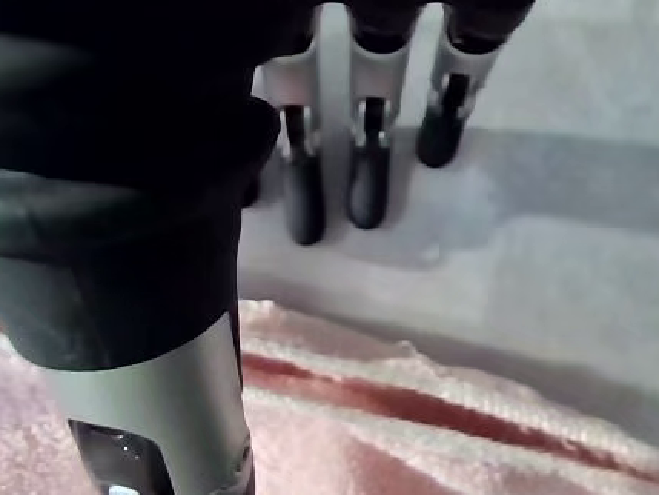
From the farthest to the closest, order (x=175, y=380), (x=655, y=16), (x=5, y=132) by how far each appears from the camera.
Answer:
(x=655, y=16)
(x=175, y=380)
(x=5, y=132)

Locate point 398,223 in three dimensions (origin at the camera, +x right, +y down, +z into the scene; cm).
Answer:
(2.5, -0.9, 16.5)

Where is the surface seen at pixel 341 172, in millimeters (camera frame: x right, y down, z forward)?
(5, -27, 161)

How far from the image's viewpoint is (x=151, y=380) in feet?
0.26

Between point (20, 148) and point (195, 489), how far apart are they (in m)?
0.07

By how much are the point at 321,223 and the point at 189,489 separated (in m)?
0.09

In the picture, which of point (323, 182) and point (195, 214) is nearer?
point (195, 214)

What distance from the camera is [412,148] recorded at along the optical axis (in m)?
0.16

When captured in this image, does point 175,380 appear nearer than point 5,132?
No

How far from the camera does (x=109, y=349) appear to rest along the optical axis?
72mm

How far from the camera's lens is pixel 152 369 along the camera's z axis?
77mm

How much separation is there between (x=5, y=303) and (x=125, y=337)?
0.01 meters

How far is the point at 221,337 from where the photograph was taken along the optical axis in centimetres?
8.2

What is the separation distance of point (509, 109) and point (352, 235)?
0.07 m

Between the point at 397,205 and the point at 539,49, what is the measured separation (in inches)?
2.76

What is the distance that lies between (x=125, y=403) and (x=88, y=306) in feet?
0.07

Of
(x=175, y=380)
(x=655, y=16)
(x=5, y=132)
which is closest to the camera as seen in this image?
(x=5, y=132)

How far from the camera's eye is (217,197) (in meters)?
0.07

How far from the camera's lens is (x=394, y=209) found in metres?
0.16

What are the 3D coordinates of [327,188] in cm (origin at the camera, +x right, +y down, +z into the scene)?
(0.0, -2.2, 16.4)

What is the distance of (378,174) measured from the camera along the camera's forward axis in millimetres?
153

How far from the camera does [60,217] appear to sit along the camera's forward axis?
56 mm

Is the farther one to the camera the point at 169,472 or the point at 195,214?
the point at 169,472
